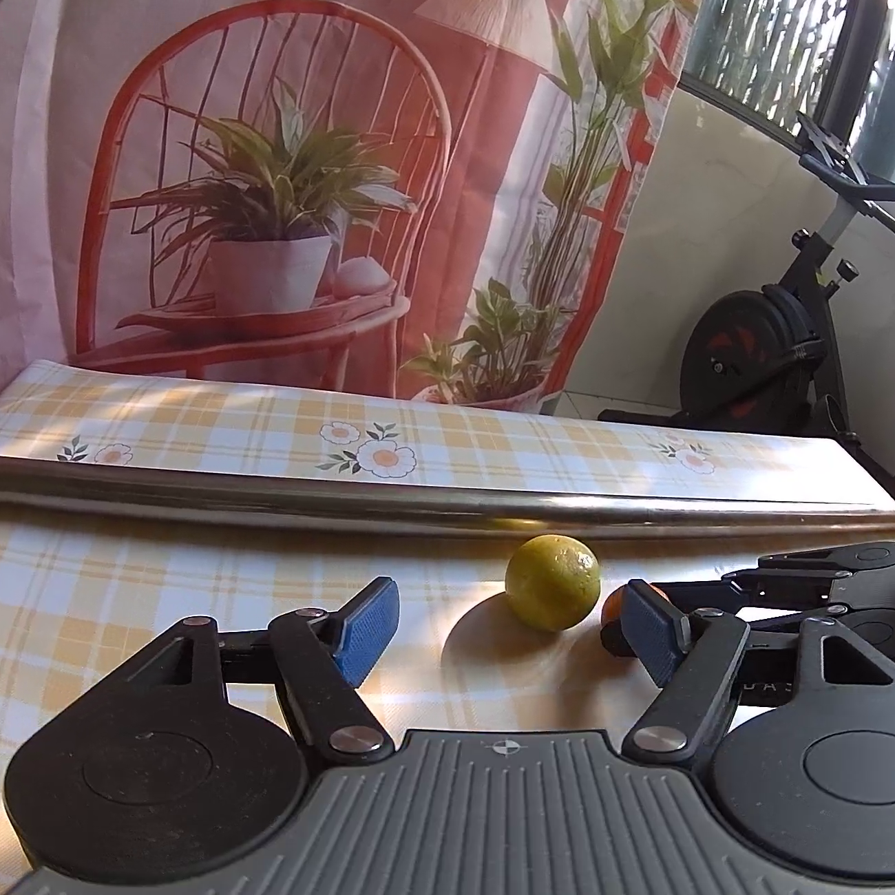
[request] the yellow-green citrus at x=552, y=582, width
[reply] roughly 47 millimetres
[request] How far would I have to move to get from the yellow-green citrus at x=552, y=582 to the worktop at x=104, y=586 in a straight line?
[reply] roughly 218 millimetres
